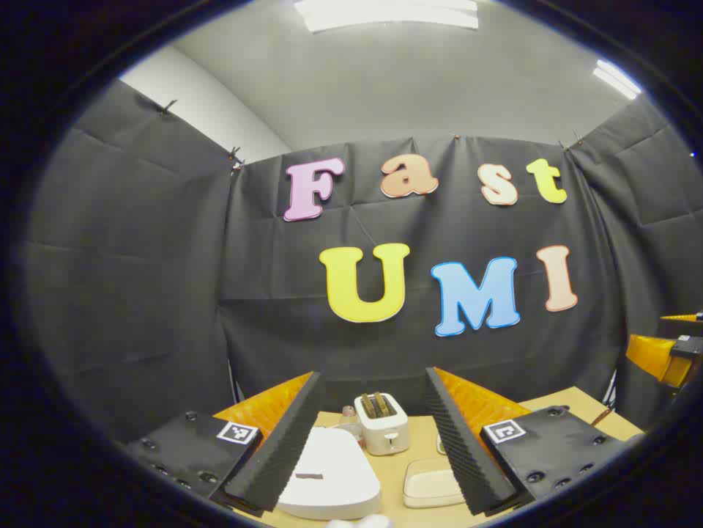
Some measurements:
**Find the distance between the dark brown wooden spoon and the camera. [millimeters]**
not in view

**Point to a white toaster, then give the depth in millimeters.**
x=382, y=424, 498mm

